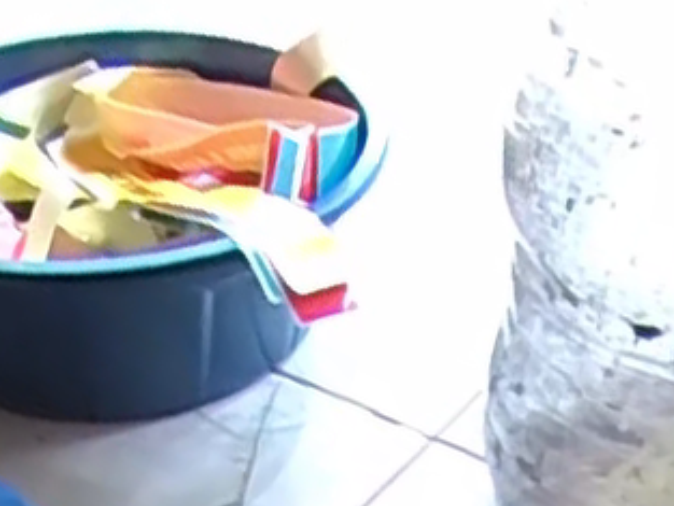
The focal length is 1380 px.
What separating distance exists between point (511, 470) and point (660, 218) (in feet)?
0.621

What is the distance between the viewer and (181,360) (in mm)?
847

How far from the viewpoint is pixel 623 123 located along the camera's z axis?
57.1 cm

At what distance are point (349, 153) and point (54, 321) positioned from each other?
8.03 inches

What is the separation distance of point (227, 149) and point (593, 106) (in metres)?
0.445

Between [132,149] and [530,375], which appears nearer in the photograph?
[530,375]

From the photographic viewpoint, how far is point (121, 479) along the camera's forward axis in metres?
0.814

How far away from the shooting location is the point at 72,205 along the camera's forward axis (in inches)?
37.72

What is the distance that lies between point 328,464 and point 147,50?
1.226 ft

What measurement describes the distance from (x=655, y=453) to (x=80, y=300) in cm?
33.5

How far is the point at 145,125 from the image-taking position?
1020mm

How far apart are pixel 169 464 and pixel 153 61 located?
1.163 ft

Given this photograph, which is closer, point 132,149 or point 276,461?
point 276,461

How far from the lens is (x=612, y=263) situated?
588 mm

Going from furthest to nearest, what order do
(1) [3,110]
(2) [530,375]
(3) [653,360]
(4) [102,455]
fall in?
(1) [3,110], (4) [102,455], (2) [530,375], (3) [653,360]

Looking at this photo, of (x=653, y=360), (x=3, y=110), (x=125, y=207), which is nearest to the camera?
(x=653, y=360)

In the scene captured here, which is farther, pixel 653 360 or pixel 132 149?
pixel 132 149

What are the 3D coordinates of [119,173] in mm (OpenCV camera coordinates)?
(-158, -58, 1013)

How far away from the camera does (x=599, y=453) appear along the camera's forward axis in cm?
64.2

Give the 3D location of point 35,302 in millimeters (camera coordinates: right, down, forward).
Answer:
(-169, 28, 787)

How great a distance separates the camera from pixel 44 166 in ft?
3.298

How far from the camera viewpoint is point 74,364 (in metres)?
0.832

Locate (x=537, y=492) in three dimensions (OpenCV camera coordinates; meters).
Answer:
(0.099, 0.118, 0.683)
